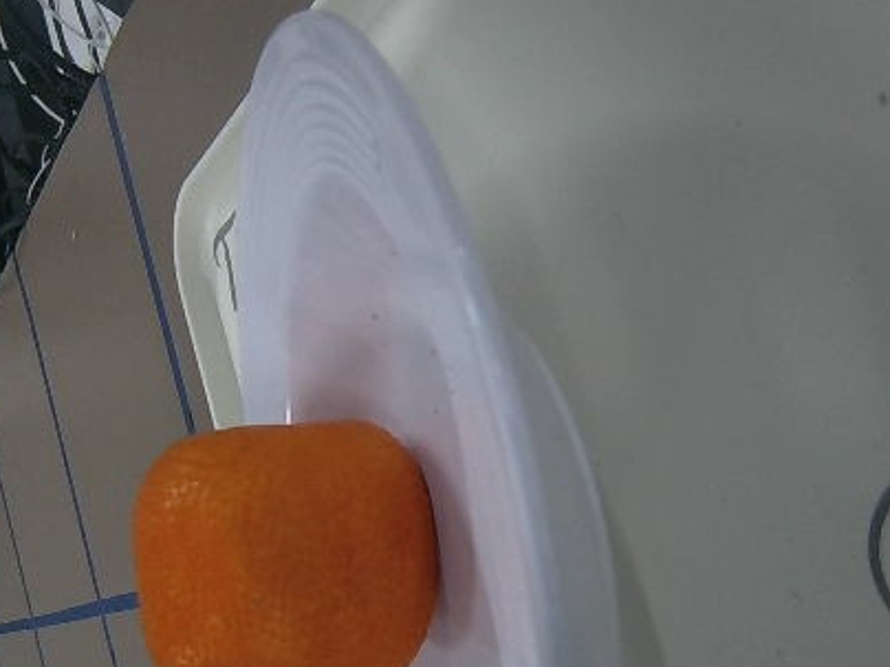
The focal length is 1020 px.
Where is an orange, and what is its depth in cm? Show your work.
Pixel: (283, 536)
Opposite edges: (140, 583), (436, 556)
Span in the image = √((436 - 140)² + (583 - 556)²) = 297 px
Actual span ≈ 7.1 cm
Distance from the camera = focal length · actual span / span in the image = 1020 · 7.1 / 297 = 24.4 cm
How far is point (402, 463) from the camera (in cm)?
24.2
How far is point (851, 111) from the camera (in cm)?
16.7
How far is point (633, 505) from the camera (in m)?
0.23
